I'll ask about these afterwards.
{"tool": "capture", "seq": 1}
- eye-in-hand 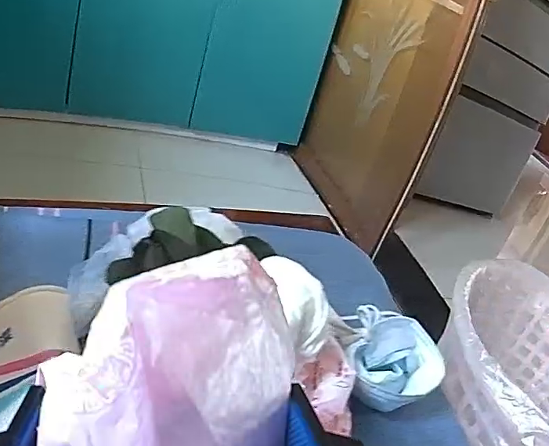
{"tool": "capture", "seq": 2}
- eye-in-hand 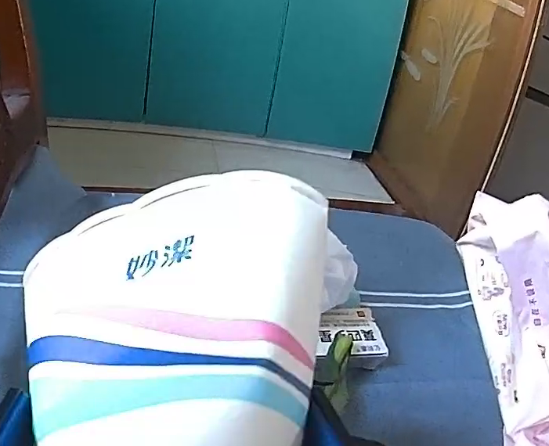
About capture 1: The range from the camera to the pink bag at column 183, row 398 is 8.5 cm.
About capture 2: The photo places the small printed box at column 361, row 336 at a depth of 29.3 cm.
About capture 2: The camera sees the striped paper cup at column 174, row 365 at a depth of 9.1 cm.
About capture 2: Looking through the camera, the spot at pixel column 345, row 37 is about 154.0 cm away.
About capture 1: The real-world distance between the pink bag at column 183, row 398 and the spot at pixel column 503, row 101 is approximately 196.9 cm.
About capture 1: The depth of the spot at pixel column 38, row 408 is 8.5 cm.
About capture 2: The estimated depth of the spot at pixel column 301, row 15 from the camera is 147.2 cm.
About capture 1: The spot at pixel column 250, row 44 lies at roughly 152.3 cm from the camera.
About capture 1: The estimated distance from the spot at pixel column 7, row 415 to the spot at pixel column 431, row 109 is 117.7 cm.
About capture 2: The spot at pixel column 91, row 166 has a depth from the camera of 132.5 cm.
